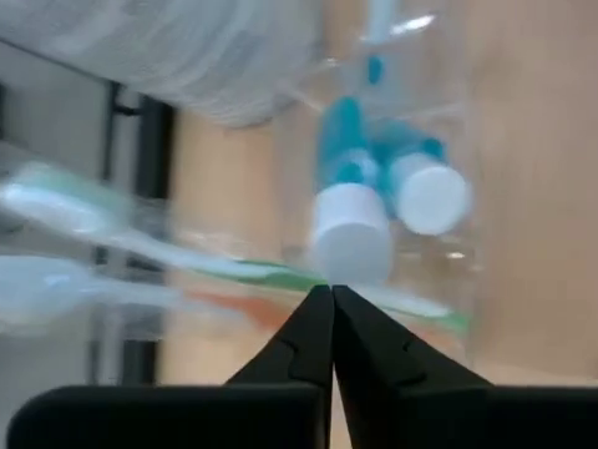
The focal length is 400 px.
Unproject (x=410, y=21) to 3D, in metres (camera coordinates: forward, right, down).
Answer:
(0.215, 0.059, -0.107)

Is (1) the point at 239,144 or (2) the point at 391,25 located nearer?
(2) the point at 391,25

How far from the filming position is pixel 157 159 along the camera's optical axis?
275 millimetres

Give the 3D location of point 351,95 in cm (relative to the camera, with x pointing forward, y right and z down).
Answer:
(22.7, 2.9, -7.2)

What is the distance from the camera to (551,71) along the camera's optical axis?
7.25 inches

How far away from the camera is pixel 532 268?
7.21 inches

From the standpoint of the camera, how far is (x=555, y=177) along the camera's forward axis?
0.181m

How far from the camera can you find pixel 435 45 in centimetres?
20.8

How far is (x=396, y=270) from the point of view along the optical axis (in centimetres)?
21.1

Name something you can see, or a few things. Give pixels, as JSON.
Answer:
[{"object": "clear cup", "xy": [389, 187]}]

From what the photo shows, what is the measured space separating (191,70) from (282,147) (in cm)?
7.9

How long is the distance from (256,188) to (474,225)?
0.127 metres

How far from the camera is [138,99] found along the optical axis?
0.278 m

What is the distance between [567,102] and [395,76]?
0.081 metres

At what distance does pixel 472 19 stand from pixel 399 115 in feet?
0.185

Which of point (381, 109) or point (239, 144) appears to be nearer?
point (381, 109)

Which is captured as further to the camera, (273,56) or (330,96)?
(330,96)

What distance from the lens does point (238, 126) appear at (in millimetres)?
251
